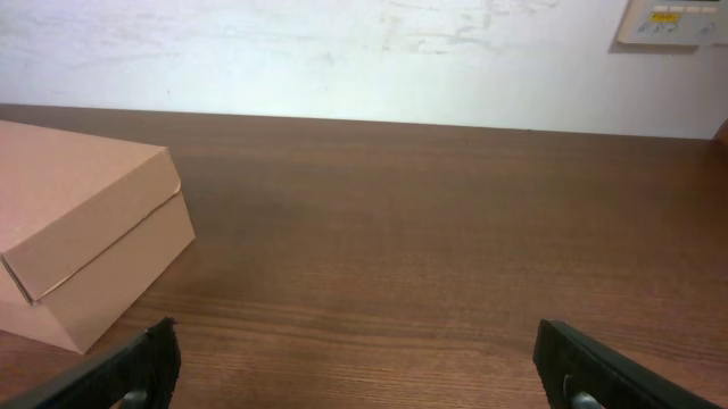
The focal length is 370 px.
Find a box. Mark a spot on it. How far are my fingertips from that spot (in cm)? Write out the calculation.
Where the fingertips would meet: pixel (360, 338), depth ≈ 9.5 cm
Box: pixel (97, 232), depth ≈ 25.2 cm
Ahead = object depth − fingertip depth = 25.2 − 9.5 = 15.7 cm
Right of the fingertips ≈ -18.1 cm
Down from the fingertips ≈ -1.5 cm
Total distance = √(ahead² + right² + down²) = √(15.7² + (-18.1)² + (-1.5)²) = 24.0 cm
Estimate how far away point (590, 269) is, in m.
0.347
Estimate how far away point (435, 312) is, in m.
0.300
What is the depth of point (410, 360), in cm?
26.5
